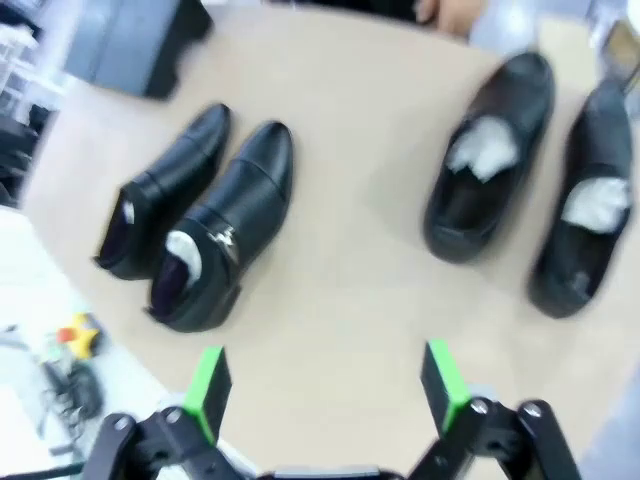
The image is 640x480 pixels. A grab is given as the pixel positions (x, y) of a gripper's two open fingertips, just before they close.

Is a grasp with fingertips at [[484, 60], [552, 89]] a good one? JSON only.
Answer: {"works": false, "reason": "off_balance"}

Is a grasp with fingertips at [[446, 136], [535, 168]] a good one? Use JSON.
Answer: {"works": true}

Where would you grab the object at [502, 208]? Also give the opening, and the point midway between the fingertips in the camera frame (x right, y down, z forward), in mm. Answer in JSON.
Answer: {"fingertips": [[459, 111], [545, 143]], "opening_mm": 89, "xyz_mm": [172, -112, 299]}

